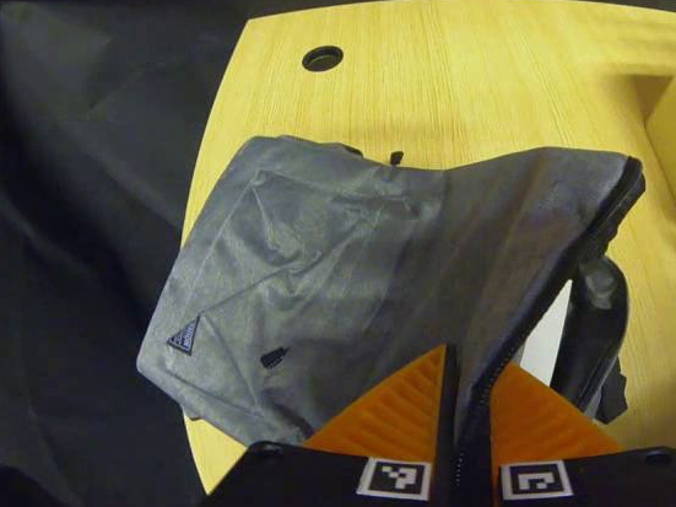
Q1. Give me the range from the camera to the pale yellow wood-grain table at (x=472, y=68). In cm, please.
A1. Roughly 43cm.

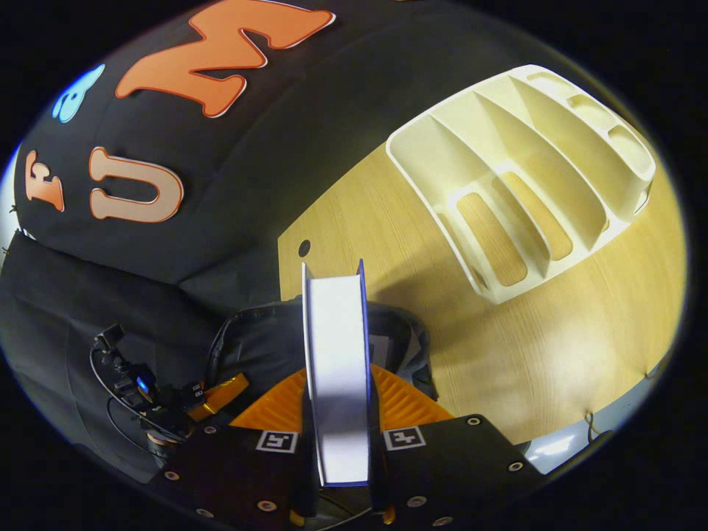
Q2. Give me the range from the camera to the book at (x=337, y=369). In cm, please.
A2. Roughly 12cm.

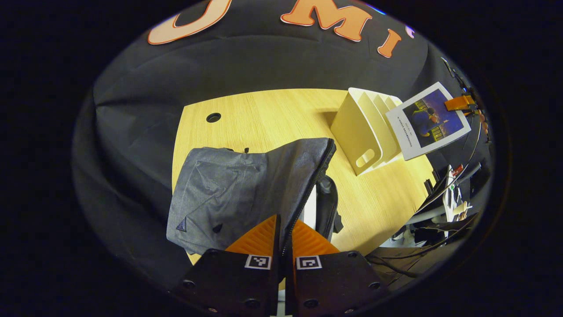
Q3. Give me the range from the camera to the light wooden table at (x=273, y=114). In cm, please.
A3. Roughly 51cm.

